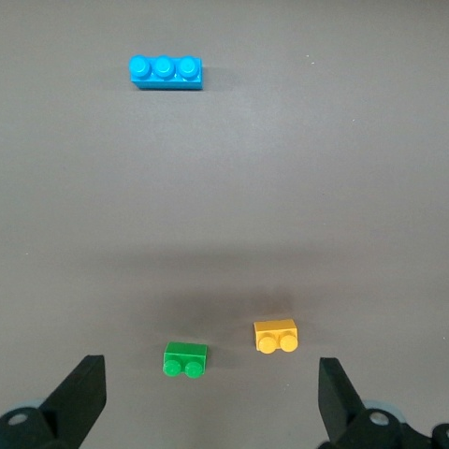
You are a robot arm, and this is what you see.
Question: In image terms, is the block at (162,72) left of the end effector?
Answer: Yes

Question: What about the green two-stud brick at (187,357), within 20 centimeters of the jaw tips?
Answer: No

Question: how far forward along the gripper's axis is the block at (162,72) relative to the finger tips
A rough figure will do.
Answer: 0.33 meters

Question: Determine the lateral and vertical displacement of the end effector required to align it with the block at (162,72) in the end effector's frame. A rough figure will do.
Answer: Left 0.09 meters and up 0.24 meters

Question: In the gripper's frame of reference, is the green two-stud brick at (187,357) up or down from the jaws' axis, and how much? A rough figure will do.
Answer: Down 0.16 meters

